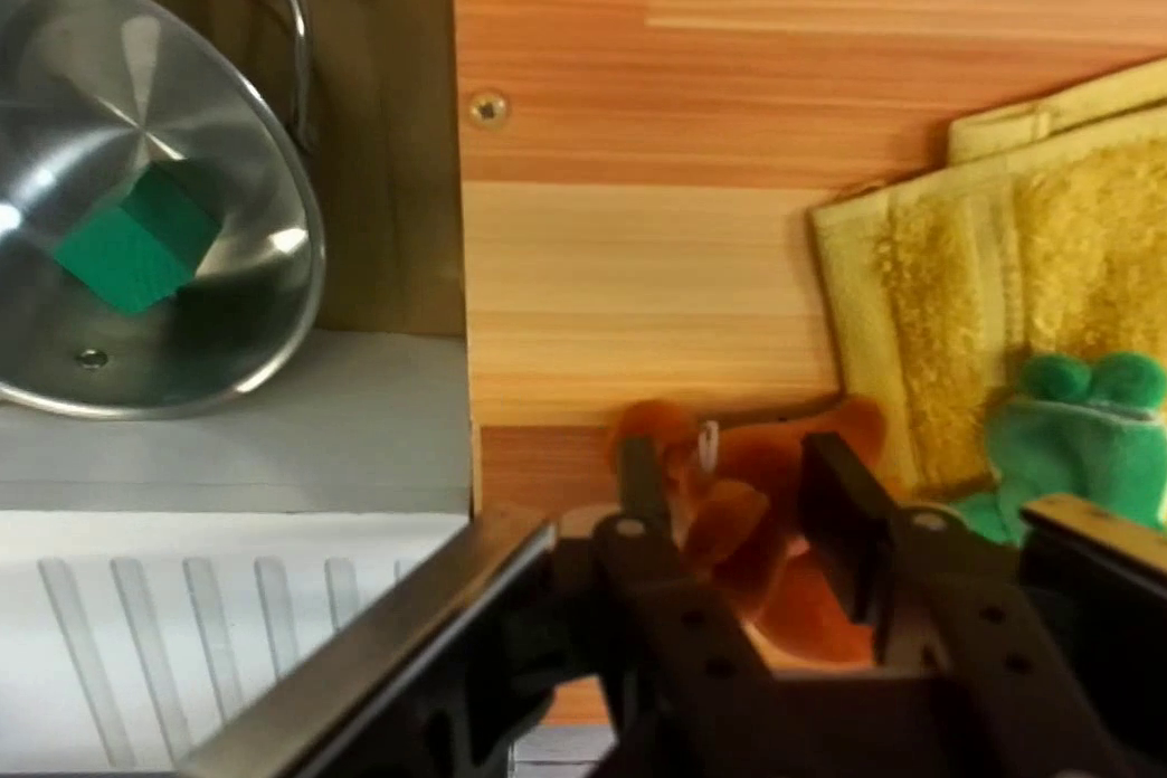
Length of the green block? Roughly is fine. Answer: About 4 cm.
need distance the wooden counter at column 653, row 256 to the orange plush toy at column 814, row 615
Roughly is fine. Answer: About 8 cm.
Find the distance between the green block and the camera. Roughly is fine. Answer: About 23 cm.
